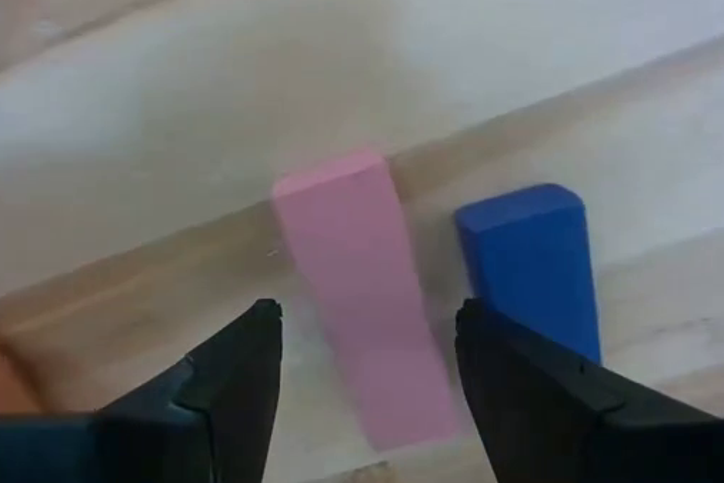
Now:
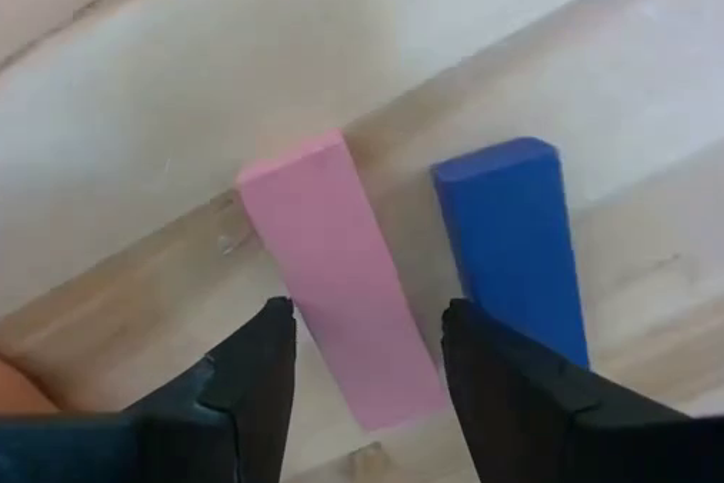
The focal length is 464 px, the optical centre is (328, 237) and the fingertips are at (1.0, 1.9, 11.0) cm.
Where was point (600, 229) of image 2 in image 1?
[626, 286]
